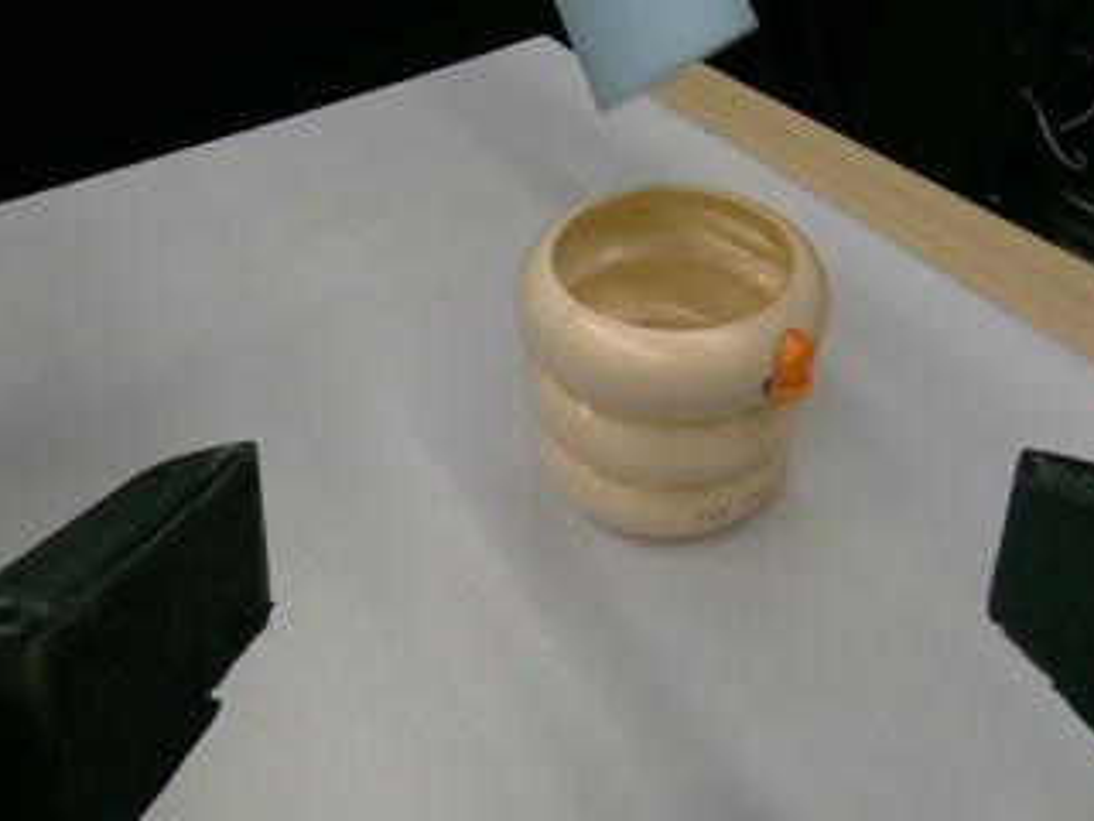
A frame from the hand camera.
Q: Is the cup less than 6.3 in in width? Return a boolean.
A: true
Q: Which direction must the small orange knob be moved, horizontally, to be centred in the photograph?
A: left
